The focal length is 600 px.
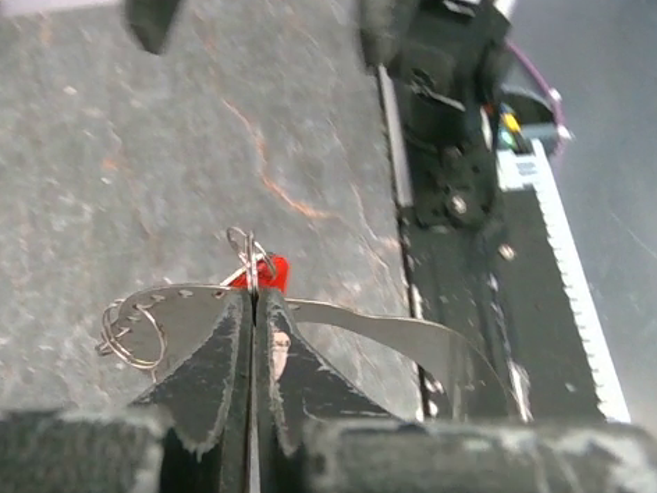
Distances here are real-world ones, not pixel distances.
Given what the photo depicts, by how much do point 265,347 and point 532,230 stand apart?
0.429 meters

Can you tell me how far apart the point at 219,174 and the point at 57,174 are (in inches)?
6.41

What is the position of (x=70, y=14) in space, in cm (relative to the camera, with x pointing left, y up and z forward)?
(31.5, 28.3, 69.3)

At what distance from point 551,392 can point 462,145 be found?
0.209 metres

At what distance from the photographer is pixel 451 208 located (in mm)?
501

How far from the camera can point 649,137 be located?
1.779 ft

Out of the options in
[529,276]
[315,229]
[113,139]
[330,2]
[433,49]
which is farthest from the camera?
[330,2]

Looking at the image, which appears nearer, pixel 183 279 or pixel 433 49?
pixel 433 49

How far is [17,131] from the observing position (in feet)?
1.948

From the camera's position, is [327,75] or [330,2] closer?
[327,75]

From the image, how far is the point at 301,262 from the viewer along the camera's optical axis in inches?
19.56

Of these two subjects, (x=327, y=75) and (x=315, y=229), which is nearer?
(x=315, y=229)

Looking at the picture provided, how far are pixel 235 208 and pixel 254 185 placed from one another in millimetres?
28

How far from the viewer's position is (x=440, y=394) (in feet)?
1.429

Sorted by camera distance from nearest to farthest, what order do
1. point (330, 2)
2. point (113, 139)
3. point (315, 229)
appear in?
1. point (315, 229)
2. point (113, 139)
3. point (330, 2)

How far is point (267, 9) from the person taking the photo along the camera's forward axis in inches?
26.41

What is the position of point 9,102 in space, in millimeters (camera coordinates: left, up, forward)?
(350, 158, 618)

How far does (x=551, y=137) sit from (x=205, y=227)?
1.027ft

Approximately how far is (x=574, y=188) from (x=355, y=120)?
198 millimetres

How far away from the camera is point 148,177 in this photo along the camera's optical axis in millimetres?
552

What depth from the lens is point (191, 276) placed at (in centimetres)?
49.4

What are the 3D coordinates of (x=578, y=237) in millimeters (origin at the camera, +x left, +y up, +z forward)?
(-194, 8, 494)

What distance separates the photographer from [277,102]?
593 mm
